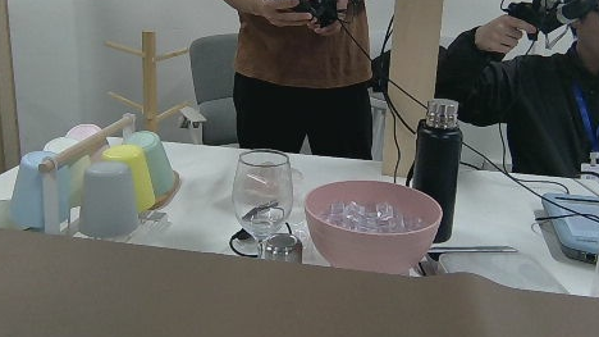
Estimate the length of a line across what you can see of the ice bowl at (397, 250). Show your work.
True size ≈ 17.5 cm
Opposite edges: (306, 217), (436, 233)
Size in pixels = √((436 − 306)² + (233 − 217)²) = 131 px
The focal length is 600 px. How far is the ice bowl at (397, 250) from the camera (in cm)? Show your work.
Depth = focal length × true size / size in pixels = 600 × 17.5 / 131 = 80.2 cm
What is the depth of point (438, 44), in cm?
118.4
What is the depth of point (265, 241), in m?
0.751
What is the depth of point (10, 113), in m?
2.028
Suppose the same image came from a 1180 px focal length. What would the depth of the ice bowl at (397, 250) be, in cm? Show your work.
Depth = focal length × true size / size in pixels = 1180 × 17.5 / 131 = 157.6 cm
